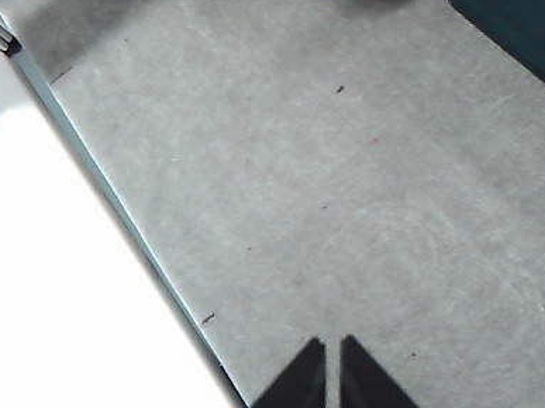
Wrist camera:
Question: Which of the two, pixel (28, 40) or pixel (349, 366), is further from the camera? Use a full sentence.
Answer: For pixel (28, 40) versus pixel (349, 366), the deeper object is pixel (28, 40).

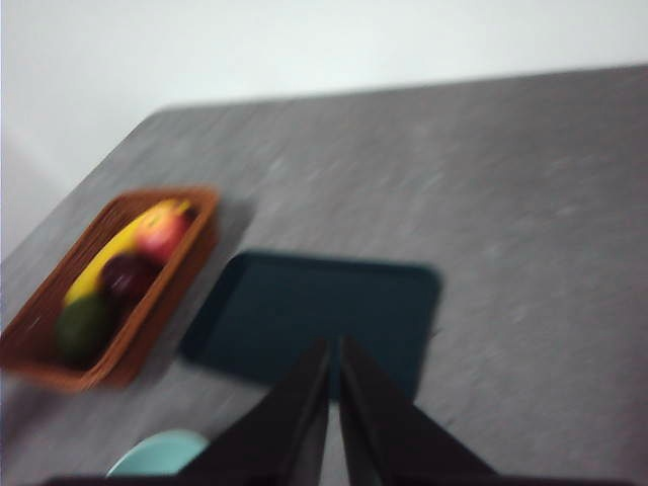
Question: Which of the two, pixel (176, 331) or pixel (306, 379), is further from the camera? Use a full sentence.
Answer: For pixel (176, 331) versus pixel (306, 379), the deeper object is pixel (176, 331).

